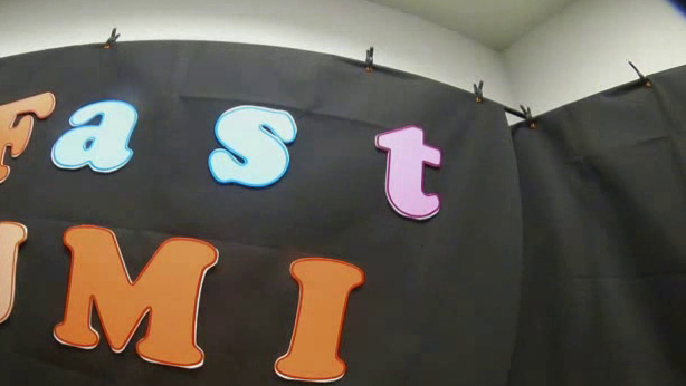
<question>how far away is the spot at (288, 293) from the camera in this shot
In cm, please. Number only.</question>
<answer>70.6</answer>
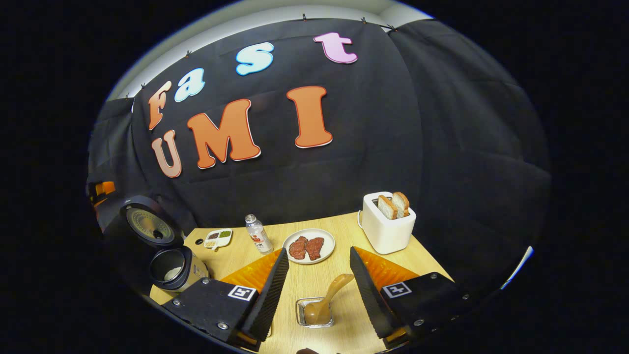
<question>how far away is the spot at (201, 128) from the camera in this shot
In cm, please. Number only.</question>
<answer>56.0</answer>
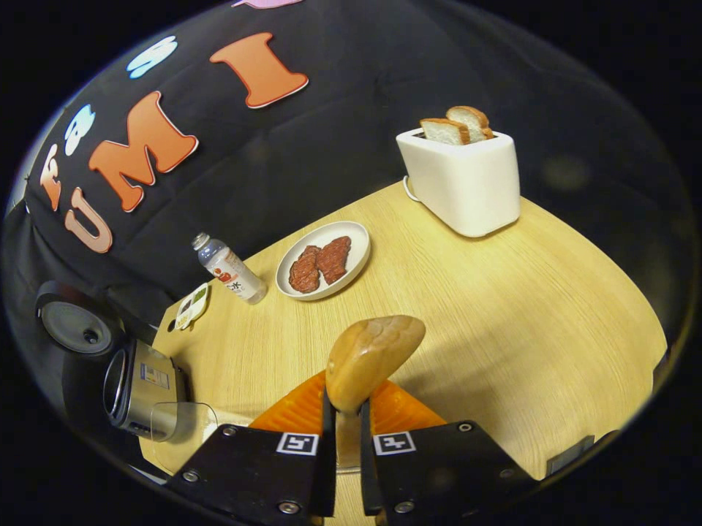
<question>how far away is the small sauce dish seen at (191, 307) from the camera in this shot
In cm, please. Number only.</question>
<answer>56.0</answer>
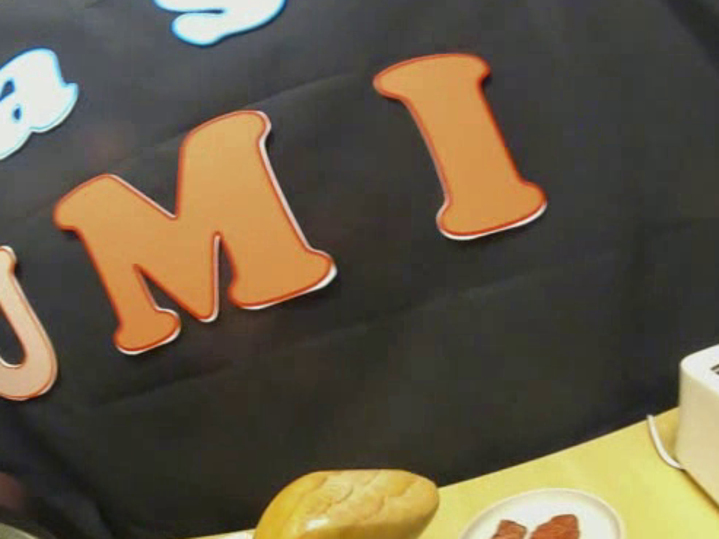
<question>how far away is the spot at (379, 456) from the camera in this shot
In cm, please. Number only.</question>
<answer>65.5</answer>
